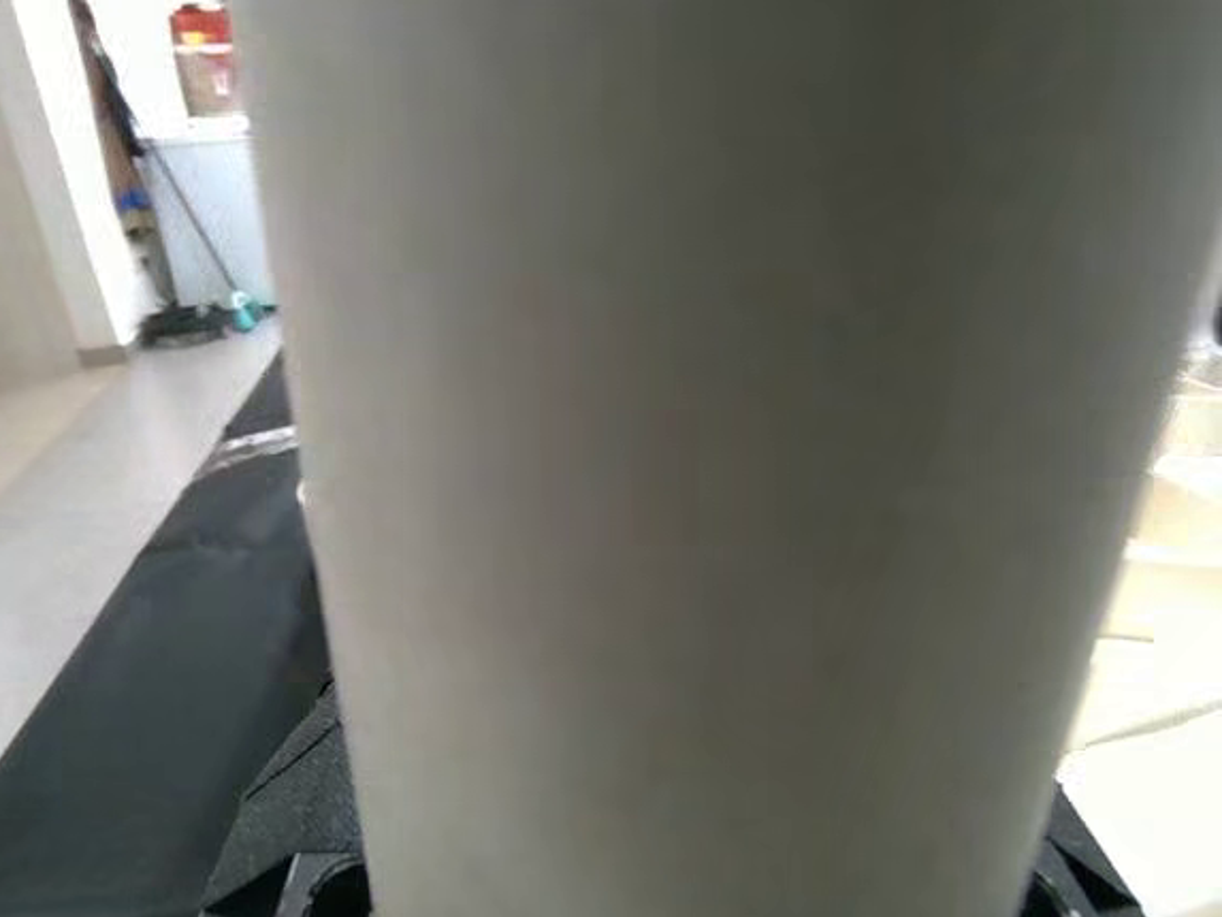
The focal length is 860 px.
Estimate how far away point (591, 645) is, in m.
0.048
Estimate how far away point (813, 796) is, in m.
0.051
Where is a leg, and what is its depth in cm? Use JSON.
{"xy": [689, 470], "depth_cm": 4.3}
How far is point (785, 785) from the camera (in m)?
0.051
